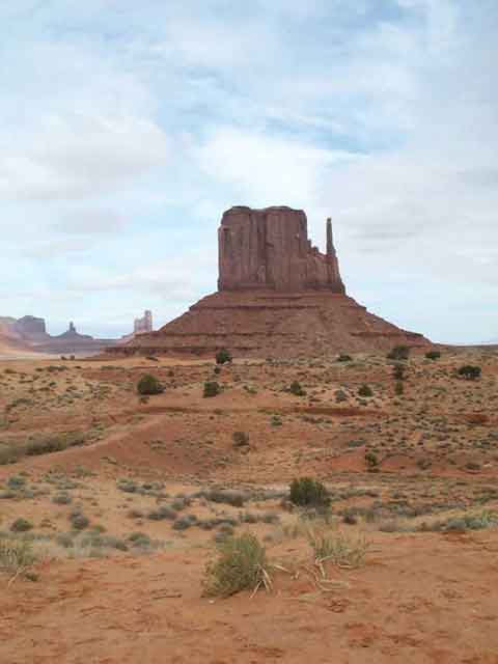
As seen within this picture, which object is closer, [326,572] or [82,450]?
[326,572]

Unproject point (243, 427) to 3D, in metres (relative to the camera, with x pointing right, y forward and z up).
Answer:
(-0.26, 30.80, -4.40)

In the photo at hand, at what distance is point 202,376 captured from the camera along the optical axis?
47.1 meters

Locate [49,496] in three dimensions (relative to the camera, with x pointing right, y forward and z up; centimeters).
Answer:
(-453, 1521, -373)

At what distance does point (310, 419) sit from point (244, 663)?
27764 mm

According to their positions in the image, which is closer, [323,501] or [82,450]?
[323,501]

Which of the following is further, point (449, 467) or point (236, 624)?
point (449, 467)

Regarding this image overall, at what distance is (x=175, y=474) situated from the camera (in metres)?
23.8

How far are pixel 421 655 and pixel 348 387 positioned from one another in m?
36.7

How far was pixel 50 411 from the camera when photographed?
34031mm

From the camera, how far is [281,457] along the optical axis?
88.9ft

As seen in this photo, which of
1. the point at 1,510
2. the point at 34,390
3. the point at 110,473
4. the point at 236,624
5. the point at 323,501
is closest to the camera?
the point at 236,624

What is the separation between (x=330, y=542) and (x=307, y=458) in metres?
19.1

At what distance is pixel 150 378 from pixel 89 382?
7.01m

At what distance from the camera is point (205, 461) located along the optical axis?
2631 cm

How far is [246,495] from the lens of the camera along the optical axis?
17891 millimetres

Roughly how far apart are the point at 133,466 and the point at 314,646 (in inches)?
743

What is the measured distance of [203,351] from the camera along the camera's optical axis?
258 feet

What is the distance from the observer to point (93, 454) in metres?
23.2

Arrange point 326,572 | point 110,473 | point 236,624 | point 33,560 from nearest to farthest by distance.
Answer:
1. point 236,624
2. point 326,572
3. point 33,560
4. point 110,473

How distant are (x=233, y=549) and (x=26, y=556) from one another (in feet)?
10.7

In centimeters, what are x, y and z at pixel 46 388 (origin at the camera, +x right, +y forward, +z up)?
(-1223, 4047, -341)

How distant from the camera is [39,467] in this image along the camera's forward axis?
2081 centimetres
